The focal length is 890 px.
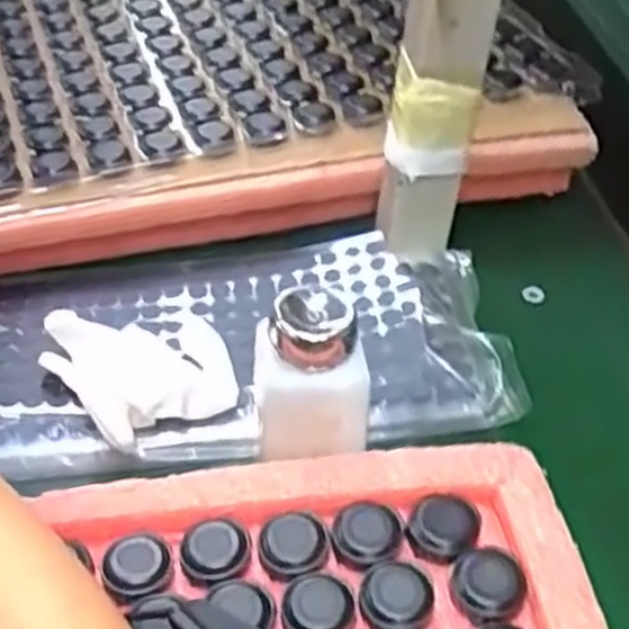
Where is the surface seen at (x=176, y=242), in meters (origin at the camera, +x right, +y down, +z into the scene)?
(-0.098, -0.051, 0.628)

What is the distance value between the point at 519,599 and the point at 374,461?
0.270 feet

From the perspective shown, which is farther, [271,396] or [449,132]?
[449,132]

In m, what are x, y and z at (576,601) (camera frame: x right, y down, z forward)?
(0.100, 0.110, 0.343)

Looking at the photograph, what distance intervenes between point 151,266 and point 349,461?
27.4cm

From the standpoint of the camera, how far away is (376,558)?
0.364m

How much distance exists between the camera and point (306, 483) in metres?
0.383

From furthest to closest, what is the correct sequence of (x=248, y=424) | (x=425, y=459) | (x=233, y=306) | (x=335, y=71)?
1. (x=335, y=71)
2. (x=233, y=306)
3. (x=248, y=424)
4. (x=425, y=459)

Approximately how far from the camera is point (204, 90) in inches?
26.75

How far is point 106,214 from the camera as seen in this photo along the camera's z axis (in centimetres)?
59.2

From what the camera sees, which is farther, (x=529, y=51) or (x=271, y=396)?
(x=529, y=51)

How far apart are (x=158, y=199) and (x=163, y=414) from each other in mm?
181

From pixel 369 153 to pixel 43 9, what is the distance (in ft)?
1.170

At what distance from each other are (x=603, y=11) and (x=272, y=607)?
0.820m

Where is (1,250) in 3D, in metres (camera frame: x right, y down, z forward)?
(-0.208, -0.043, 0.585)

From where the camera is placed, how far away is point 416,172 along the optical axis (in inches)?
22.05

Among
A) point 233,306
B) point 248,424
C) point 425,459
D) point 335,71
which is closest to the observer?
point 425,459

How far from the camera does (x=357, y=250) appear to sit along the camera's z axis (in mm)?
600

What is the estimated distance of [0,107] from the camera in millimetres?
654

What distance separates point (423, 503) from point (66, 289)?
12.38 inches

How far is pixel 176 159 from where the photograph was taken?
611 millimetres

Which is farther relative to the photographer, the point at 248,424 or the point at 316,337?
the point at 248,424

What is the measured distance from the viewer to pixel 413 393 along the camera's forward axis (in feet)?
1.687
